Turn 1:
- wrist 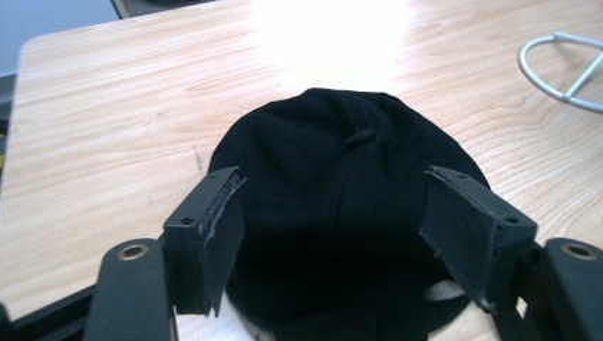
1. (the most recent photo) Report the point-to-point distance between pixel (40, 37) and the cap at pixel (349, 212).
Approximately 0.447 meters.
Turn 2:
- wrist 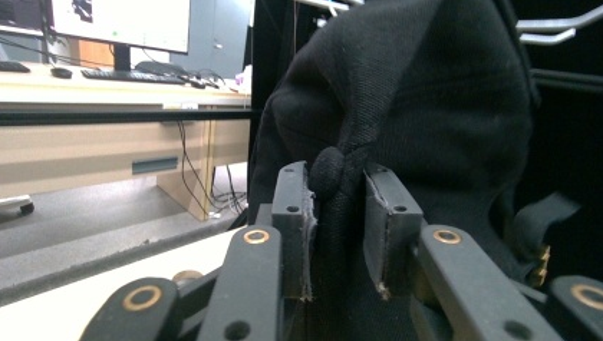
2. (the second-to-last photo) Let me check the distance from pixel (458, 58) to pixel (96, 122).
Approximately 0.387 meters.
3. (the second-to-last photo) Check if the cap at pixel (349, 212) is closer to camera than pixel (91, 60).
Yes.
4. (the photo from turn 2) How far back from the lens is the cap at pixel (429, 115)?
Approximately 0.158 meters.
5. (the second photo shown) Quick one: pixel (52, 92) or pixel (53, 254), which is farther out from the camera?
Pixel (53, 254).
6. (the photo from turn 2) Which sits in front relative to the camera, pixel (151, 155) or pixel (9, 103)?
Pixel (9, 103).
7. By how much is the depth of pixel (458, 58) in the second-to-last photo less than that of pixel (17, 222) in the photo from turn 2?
1.108 meters.
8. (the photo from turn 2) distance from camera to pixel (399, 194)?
Approximately 0.088 meters.
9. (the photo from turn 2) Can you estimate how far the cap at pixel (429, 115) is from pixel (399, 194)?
Approximately 0.087 meters.
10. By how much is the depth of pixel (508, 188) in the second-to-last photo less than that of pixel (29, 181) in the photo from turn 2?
0.903 meters.
